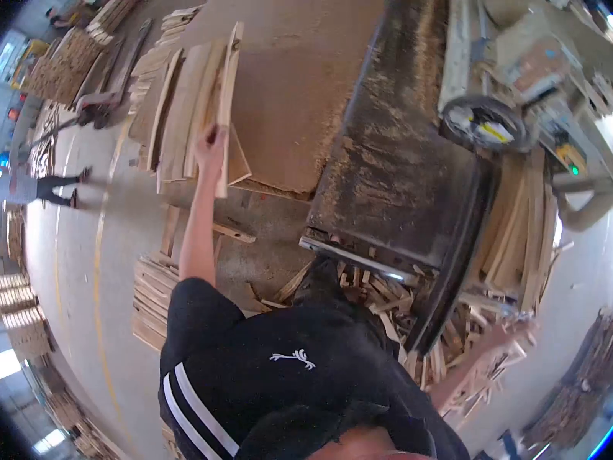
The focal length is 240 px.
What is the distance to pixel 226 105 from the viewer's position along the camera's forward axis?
18.70 inches

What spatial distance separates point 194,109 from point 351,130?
44.4cm

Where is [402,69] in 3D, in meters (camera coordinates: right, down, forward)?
(0.288, -0.483, 0.545)

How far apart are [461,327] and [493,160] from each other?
0.783 meters

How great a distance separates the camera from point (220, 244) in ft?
5.147

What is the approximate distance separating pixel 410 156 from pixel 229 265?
4.323ft

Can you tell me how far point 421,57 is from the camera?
53.0 cm

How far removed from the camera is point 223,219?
1.442 m

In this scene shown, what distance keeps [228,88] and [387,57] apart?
47.9 centimetres

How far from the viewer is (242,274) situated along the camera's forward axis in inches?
59.02

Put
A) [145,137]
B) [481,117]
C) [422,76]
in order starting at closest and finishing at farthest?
1. [481,117]
2. [422,76]
3. [145,137]

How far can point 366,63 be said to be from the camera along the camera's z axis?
1.835 ft

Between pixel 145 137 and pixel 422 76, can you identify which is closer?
pixel 422 76

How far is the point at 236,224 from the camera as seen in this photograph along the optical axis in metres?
1.464

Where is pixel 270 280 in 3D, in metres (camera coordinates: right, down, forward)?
(-0.240, 0.332, 1.516)

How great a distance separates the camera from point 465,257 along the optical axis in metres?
0.527

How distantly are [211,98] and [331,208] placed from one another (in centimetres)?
46.9

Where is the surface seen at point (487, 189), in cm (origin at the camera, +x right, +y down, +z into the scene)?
(50.3, -10.7, 50.8)

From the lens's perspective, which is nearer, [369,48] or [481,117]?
[481,117]

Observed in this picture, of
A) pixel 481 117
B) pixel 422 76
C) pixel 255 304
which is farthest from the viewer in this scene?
pixel 255 304

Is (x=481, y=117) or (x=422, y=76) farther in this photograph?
(x=422, y=76)

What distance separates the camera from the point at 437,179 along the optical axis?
564 millimetres

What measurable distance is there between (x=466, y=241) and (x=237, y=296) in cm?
131.7
